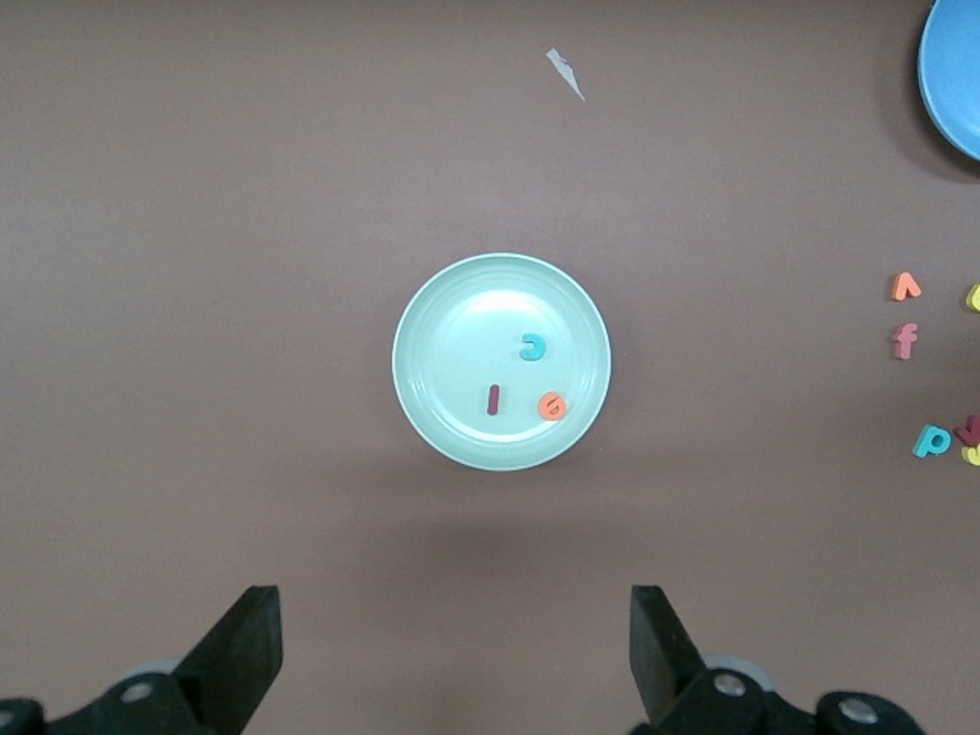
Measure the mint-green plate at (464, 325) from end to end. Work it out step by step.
True span ≈ 19.6 cm
Edges: (392, 361), (610, 361)
Span in pixels = 610 - 392 = 218 px
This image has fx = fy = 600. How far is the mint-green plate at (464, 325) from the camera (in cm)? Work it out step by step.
Distance = focal length · true span / span in pixels = 600 · 19.6 / 218 = 53.9 cm
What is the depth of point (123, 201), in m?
0.558
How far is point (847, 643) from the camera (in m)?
0.575
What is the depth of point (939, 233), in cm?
54.0
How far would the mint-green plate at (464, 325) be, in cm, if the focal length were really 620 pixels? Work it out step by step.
Distance = focal length · true span / span in pixels = 620 · 19.6 / 218 = 55.7 cm
